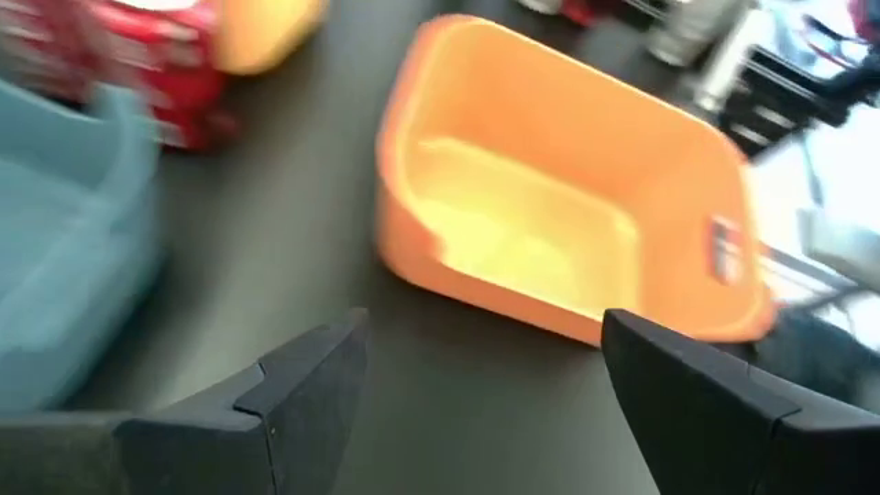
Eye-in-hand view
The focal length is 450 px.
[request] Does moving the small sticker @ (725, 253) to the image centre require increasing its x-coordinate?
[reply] no
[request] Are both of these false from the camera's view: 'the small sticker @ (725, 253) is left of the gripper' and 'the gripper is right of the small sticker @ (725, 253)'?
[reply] yes
